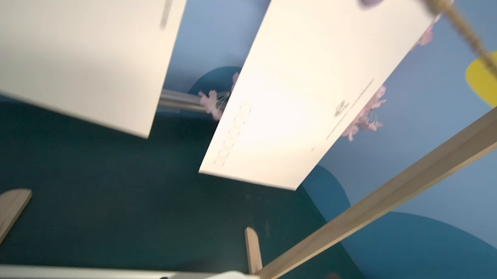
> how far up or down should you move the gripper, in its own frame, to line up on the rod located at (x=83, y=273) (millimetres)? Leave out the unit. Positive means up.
-164
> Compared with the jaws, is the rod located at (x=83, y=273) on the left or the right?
left
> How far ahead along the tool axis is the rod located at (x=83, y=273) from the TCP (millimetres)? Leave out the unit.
118
